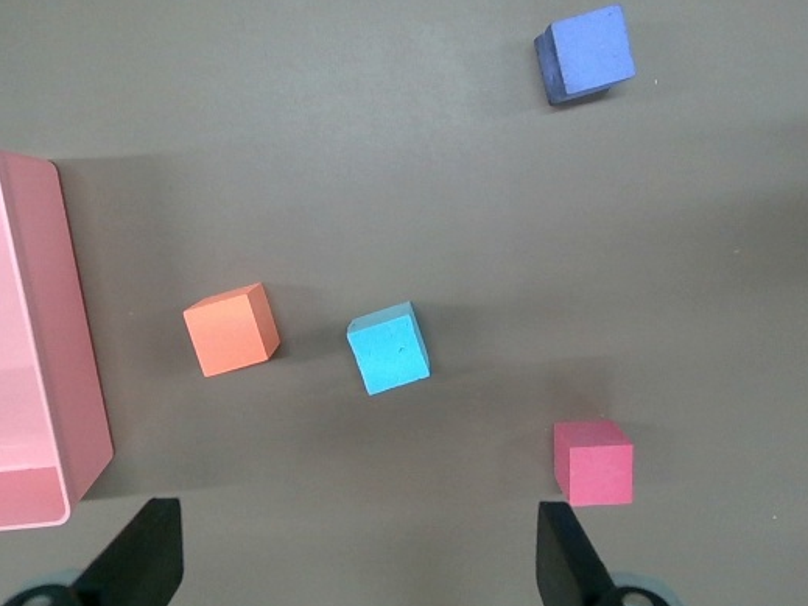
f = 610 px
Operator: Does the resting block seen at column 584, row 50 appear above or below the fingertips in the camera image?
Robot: above
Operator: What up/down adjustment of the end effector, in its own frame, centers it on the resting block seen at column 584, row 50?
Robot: 223 millimeters up
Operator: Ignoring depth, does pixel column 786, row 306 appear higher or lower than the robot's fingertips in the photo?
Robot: higher
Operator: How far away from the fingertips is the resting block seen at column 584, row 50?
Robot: approx 436 millimeters
